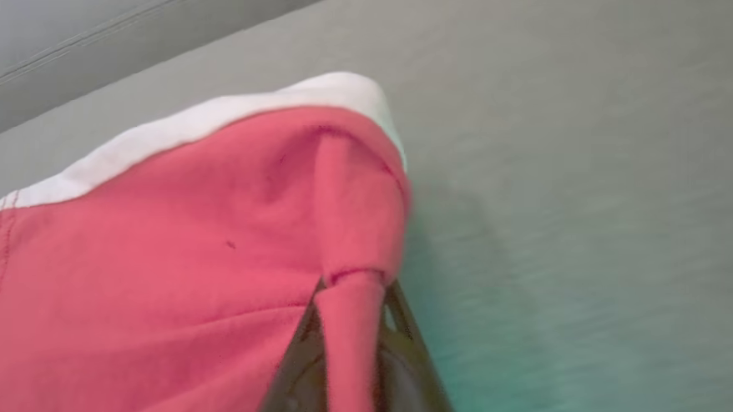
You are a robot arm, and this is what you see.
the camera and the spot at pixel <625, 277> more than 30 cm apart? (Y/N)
N
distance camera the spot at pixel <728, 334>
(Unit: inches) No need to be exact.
Maybe 5 in.
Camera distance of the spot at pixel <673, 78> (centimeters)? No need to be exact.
Roughly 16 cm from the viewpoint.
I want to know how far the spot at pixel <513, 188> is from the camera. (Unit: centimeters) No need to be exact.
The camera is 15 cm from the spot at pixel <513, 188>.
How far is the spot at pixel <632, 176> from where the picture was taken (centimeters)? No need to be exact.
Its depth is about 14 cm.
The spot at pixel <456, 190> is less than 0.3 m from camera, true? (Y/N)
Y
